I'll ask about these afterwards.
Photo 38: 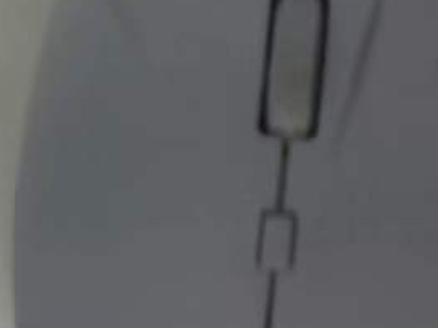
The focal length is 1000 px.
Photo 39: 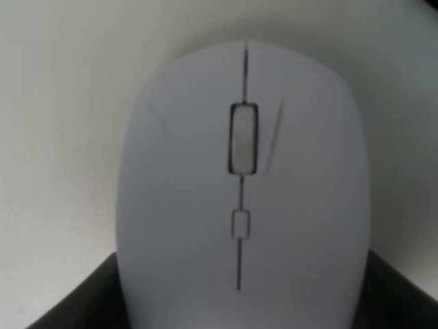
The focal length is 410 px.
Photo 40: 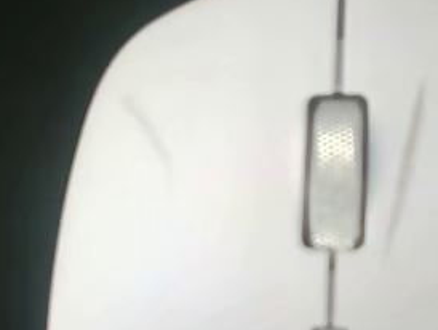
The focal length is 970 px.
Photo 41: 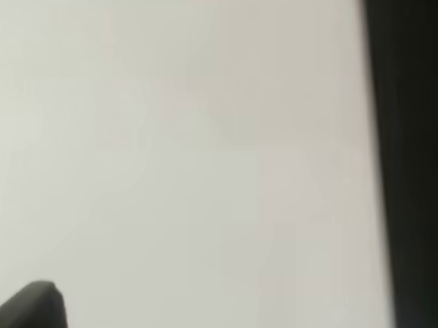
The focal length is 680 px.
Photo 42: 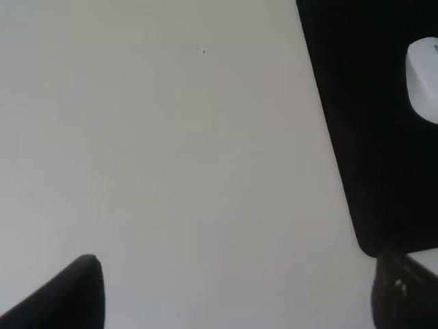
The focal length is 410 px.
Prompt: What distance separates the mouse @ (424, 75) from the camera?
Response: approximately 411 millimetres

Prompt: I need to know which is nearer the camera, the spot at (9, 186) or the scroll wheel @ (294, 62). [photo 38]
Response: the scroll wheel @ (294, 62)

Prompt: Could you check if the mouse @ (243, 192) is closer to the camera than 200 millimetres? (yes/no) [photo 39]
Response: yes

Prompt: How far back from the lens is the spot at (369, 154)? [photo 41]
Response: approximately 264 millimetres

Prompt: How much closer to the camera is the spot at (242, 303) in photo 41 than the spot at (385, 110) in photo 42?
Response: 140 millimetres

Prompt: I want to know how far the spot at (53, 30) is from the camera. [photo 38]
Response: approximately 123 millimetres

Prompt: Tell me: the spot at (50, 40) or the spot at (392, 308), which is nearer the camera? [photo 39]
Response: the spot at (392, 308)

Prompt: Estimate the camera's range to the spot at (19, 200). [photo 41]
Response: approximately 271 millimetres

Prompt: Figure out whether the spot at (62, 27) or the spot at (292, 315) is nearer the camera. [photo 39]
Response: the spot at (292, 315)

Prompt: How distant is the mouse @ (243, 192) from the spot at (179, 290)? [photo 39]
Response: approximately 27 millimetres

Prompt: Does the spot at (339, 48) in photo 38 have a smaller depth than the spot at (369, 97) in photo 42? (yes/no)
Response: yes

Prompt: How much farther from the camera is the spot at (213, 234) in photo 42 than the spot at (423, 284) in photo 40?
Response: 289 millimetres

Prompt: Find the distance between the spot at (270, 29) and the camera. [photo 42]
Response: approximately 454 millimetres

